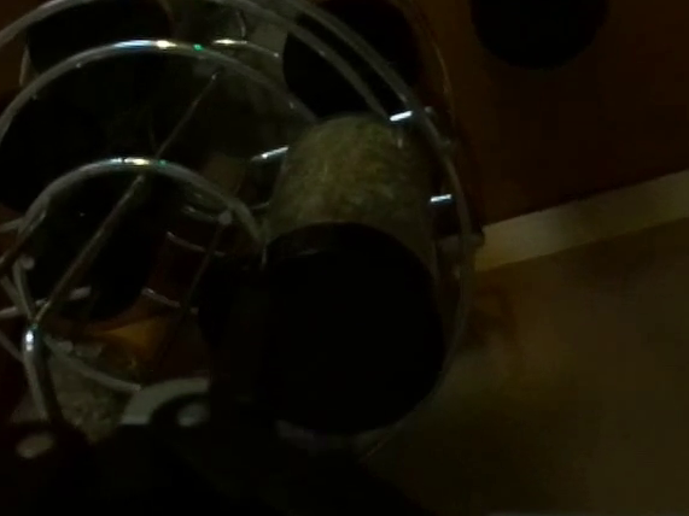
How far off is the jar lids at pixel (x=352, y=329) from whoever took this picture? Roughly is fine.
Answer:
roughly 0.18 m
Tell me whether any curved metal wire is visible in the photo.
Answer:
Yes, there is.
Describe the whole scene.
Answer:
In dim light, a shiny wire rack holds several jars with dark lids. The jar nearest the middle is clear and filled with something greenish-brown that looks like dried herbs. A pale strip and a brownish surface are visible on the right.
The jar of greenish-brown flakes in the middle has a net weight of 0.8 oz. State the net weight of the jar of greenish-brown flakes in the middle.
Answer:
0.8 oz
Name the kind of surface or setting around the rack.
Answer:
A dim indoor area with a plain brownish surface
